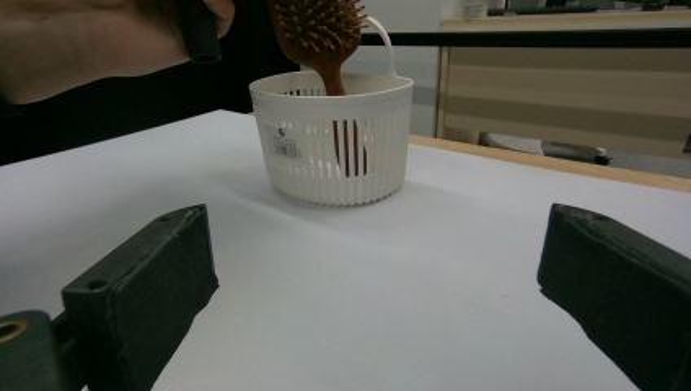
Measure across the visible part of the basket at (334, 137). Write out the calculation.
Real size: about 15.3 cm
Edges: (266, 167), (411, 87)
Size in the image = sqrt((411 - 266)^2 + (167 - 87)^2) = 166 px
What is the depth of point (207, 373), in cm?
17.9
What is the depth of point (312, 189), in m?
0.32
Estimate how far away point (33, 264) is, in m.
0.27
